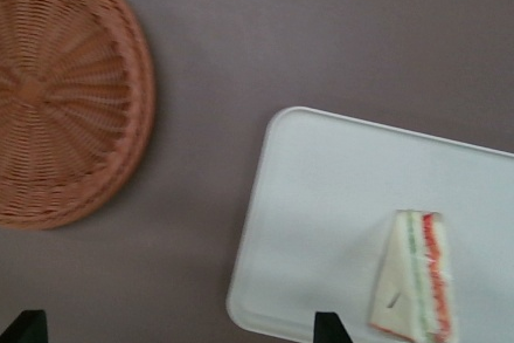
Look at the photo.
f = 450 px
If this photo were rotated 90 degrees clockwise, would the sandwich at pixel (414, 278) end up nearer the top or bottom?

Bottom.

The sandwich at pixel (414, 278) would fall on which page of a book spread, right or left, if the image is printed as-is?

Right.

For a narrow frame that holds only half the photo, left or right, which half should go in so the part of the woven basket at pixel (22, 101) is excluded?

Right.

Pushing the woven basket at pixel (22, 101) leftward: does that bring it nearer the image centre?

No.

